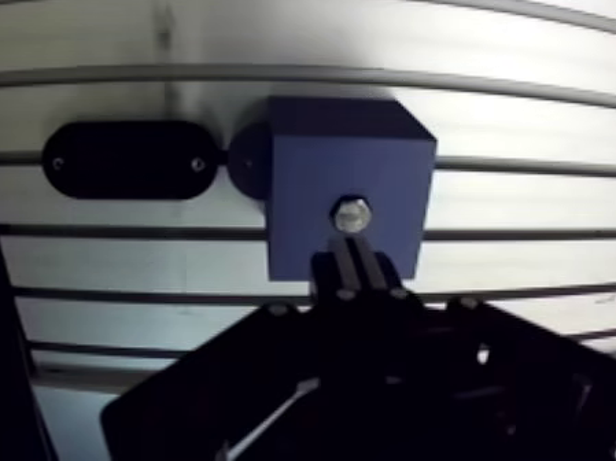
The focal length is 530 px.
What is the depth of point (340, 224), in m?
0.239
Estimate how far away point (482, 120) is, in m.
0.292
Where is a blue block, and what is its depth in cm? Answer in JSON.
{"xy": [346, 199], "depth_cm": 23.6}
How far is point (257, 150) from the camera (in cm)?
29.0
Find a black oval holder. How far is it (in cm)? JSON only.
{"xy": [131, 159], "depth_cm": 29.0}
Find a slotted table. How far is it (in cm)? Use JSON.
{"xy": [582, 110], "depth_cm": 28.8}
